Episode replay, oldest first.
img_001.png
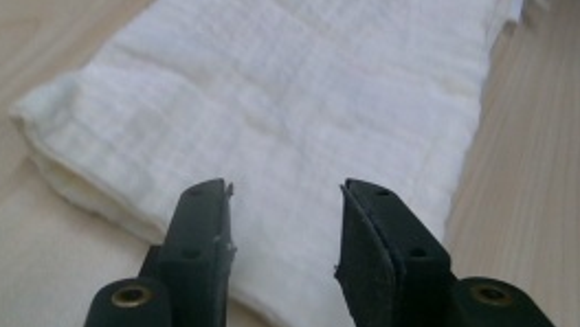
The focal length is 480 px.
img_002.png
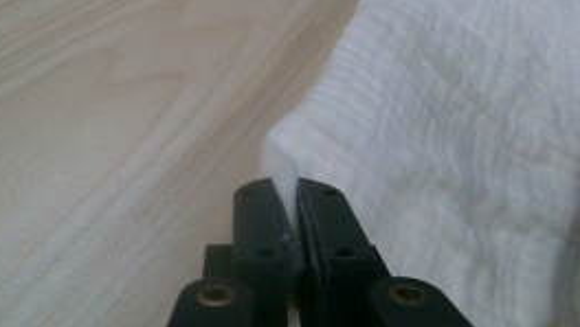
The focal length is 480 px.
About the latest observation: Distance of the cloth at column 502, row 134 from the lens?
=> 0.208 m.
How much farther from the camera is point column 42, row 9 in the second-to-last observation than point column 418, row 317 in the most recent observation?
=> 0.121 m.
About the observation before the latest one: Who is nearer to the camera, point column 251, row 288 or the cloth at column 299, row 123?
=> Point column 251, row 288.
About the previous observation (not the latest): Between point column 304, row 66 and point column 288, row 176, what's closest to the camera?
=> Point column 288, row 176.
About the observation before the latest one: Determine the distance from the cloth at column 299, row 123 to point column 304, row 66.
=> 0.035 m.
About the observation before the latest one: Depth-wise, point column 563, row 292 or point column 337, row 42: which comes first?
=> Point column 563, row 292.
